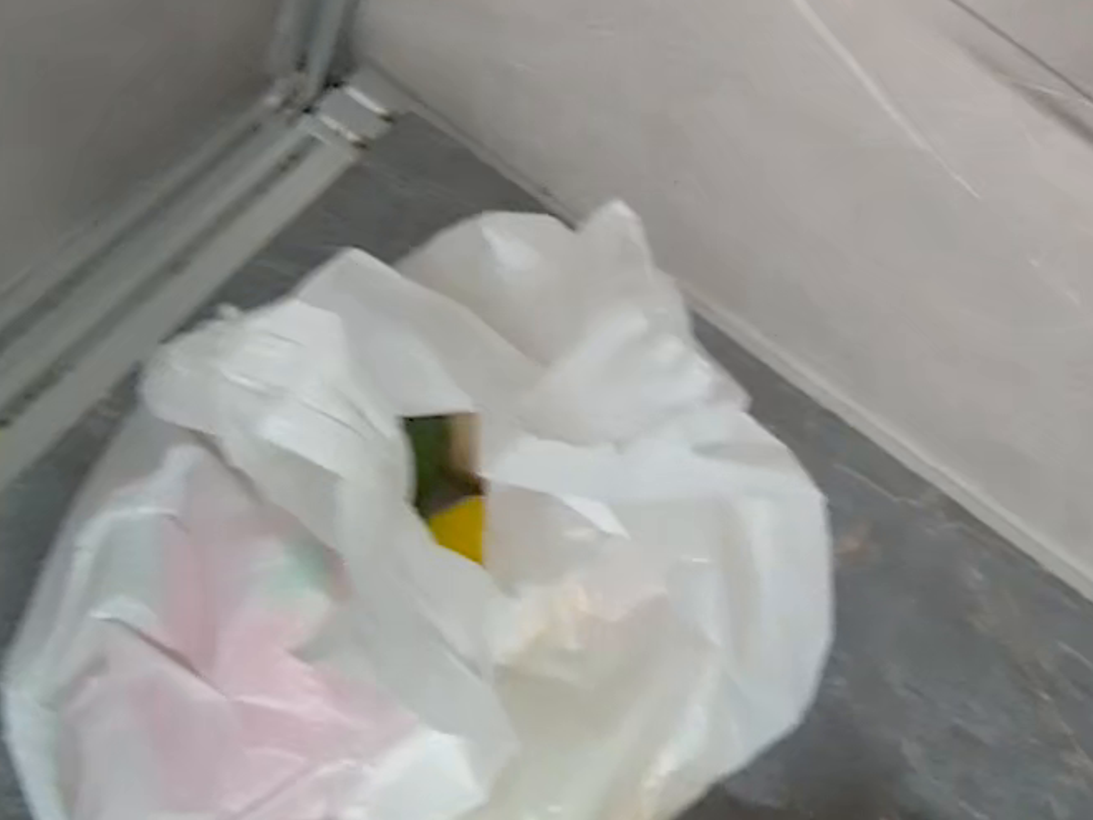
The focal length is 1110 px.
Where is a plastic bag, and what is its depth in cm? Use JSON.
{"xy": [429, 645], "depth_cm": 35.4}
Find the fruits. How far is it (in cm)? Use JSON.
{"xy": [454, 525], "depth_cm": 39.2}
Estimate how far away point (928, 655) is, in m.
0.586
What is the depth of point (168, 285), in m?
0.539
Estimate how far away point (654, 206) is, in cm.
63.4
